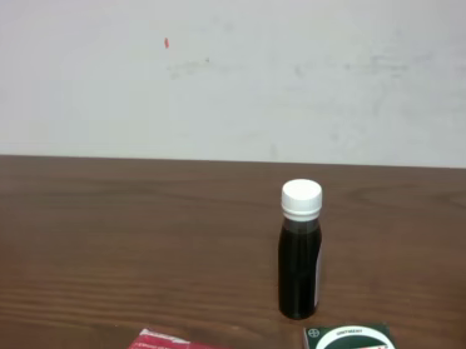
How wide do my fingers need to spread to hold the white cap?
Around 1.1 inches across.
How much distance separates the camera from the white cap?
Roughly 11.4 inches from the viewpoint.
